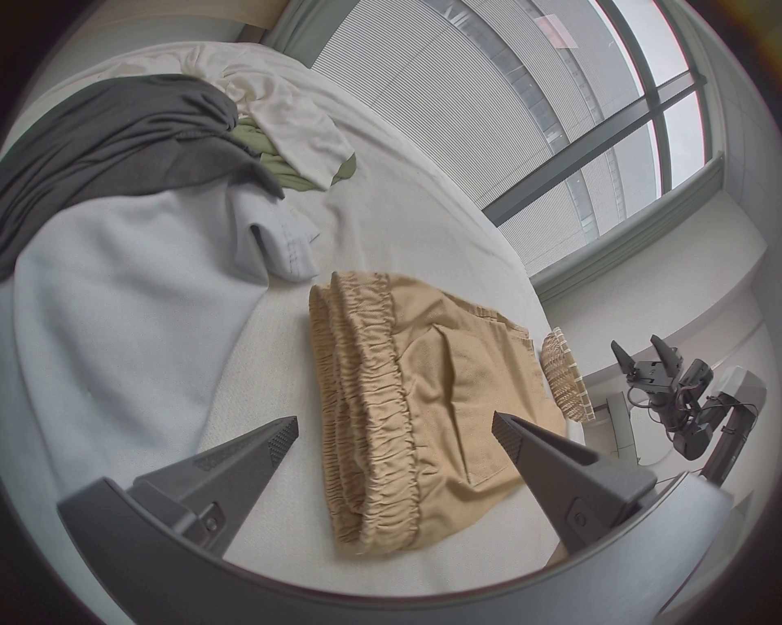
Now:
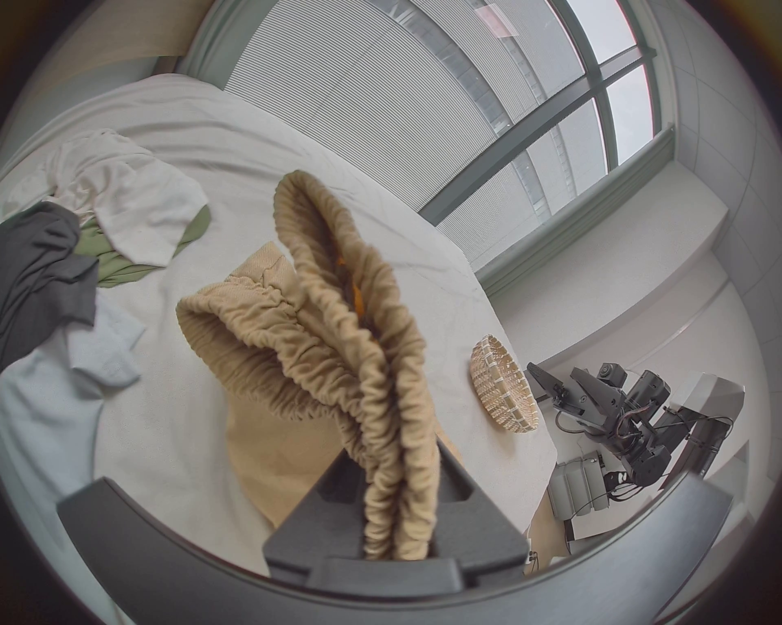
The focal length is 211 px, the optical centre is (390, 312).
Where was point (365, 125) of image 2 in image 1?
[442, 121]
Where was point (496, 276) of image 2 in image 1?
[547, 285]
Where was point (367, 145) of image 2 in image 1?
[441, 140]
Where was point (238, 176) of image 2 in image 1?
[362, 140]
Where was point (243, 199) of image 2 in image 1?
[373, 160]
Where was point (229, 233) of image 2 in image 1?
[372, 183]
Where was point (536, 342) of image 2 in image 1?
[577, 356]
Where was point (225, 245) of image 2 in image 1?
[372, 190]
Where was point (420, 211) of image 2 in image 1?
[483, 211]
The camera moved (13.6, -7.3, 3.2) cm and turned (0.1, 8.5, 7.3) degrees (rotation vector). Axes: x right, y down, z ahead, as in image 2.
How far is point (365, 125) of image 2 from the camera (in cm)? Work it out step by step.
Match in image 1: (442, 121)
Lens distortion: too large to triangulate
Depth by eye ≈ 82.0 cm
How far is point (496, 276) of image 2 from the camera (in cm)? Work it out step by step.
Match in image 1: (547, 285)
Lens distortion: too large to triangulate
Depth by eye ≈ 165.9 cm
